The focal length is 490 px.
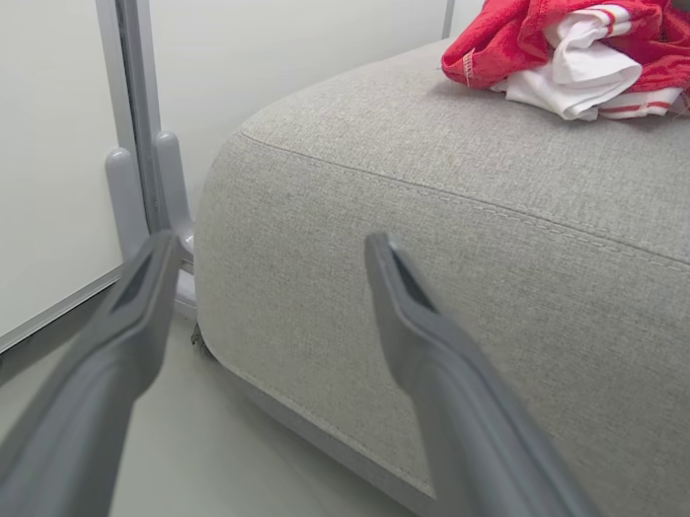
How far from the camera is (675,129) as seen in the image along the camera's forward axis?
0.319 meters

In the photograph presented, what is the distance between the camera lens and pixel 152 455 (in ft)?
1.679

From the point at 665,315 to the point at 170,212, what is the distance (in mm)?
600

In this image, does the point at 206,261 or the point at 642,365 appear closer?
the point at 642,365

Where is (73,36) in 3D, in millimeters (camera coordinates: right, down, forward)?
(-290, -238, 470)

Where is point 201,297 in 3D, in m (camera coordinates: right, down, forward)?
(-0.133, 0.036, 0.449)

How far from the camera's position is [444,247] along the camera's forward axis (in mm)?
295

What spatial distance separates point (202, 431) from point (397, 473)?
0.823 ft

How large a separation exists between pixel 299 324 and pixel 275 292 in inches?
1.18

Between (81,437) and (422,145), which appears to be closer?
(81,437)

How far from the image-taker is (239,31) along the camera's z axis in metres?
0.691

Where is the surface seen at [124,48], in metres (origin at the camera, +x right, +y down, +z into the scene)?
(-0.270, -0.260, 0.550)

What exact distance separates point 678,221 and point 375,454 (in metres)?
0.258

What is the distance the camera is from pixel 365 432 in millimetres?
386

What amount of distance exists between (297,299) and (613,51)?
26.5cm

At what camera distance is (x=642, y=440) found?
26.7cm

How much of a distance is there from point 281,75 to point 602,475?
73.5cm

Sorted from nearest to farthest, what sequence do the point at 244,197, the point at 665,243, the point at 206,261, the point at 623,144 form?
the point at 665,243 < the point at 623,144 < the point at 244,197 < the point at 206,261

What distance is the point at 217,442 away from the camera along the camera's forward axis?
532 mm

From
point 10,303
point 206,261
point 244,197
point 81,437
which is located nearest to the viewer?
point 81,437

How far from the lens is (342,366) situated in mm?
365

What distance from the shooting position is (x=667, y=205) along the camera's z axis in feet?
0.874

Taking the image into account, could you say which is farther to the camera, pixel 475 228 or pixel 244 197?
pixel 244 197
